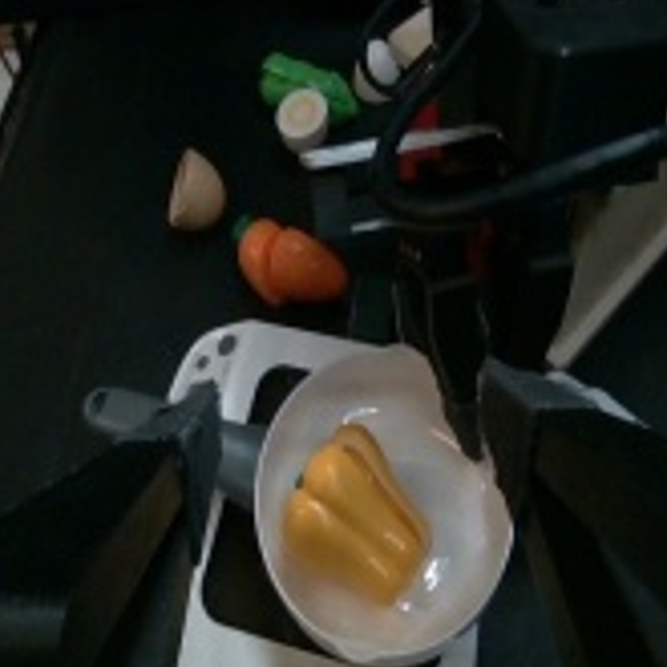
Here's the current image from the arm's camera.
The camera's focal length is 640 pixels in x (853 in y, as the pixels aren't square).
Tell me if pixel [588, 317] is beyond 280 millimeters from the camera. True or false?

true

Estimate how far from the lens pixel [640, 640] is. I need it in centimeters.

10.8 centimeters

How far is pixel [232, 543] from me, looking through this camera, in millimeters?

315 millimeters

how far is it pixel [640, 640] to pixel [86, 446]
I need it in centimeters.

33.9 centimeters

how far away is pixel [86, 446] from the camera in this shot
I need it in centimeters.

38.1 centimeters

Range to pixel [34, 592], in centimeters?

7.3 centimeters

